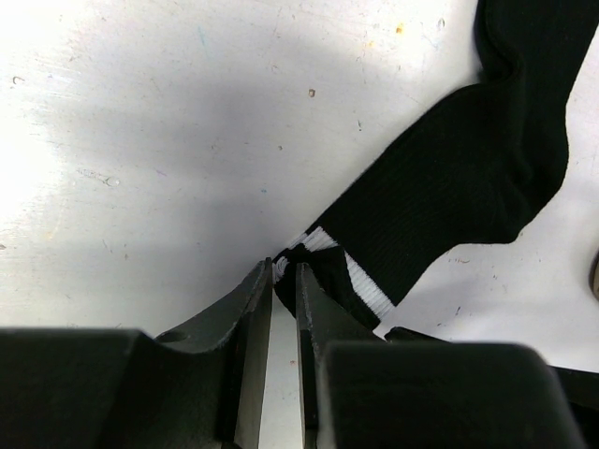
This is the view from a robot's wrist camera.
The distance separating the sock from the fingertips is 10.7 cm.
